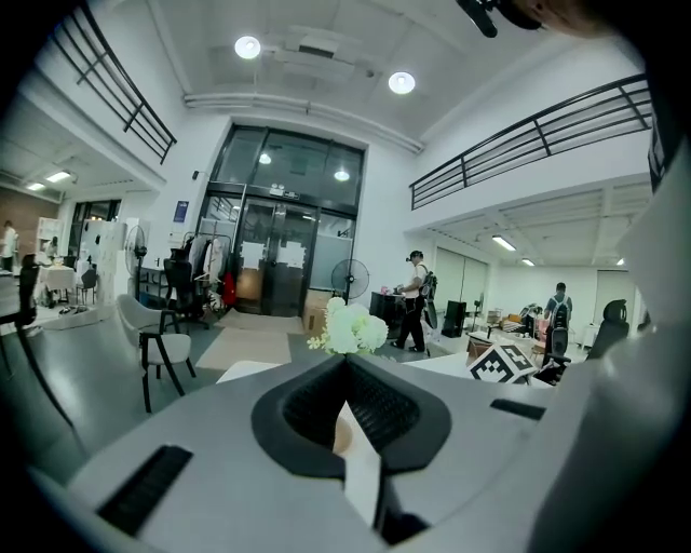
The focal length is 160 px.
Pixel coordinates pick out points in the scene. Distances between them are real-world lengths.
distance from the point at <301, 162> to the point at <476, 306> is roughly twenty-five feet
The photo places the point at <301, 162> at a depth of thirteen feet.
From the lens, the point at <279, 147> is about twelve feet away.
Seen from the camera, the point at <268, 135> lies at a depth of twelve feet.
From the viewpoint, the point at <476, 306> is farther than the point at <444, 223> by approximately six feet.
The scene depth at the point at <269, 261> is twelve feet.
